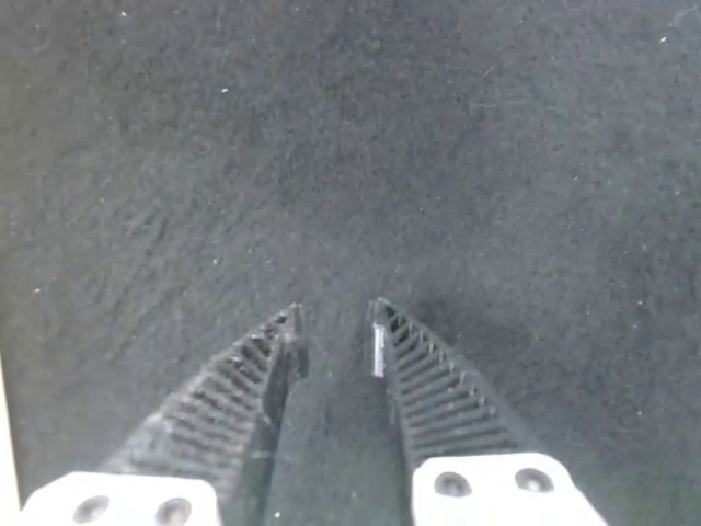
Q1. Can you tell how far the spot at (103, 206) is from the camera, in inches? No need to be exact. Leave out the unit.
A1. 6

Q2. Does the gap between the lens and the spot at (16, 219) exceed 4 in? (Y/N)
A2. Y

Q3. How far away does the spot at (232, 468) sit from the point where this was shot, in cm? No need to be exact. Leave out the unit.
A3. 8

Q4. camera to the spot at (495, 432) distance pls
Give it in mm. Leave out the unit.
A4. 88

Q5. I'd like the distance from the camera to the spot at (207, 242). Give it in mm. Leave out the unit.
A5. 148

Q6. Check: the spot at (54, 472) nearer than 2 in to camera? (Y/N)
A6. N

